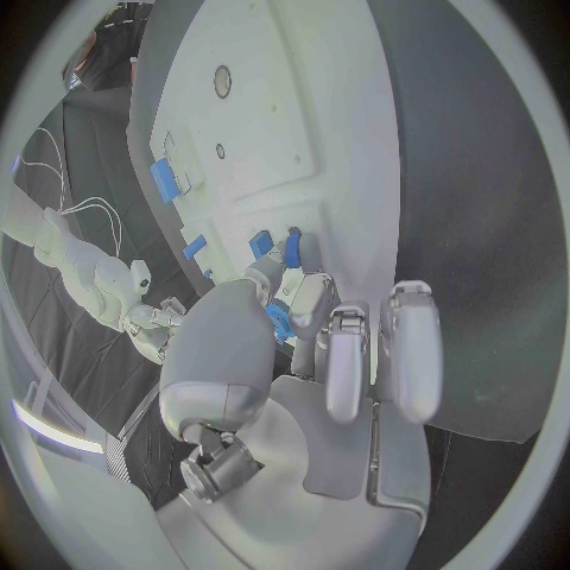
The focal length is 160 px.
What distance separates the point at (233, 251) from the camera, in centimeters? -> Approximately 20.7 centimeters.
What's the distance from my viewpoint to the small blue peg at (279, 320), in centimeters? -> Around 21.1 centimeters.
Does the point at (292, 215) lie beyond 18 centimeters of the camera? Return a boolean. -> false
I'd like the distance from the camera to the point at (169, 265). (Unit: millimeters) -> It's roughly 928 millimeters from the lens.
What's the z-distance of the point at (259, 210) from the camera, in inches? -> Roughly 5.5 inches from the viewpoint.
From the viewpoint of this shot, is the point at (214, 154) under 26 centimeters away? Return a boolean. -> true
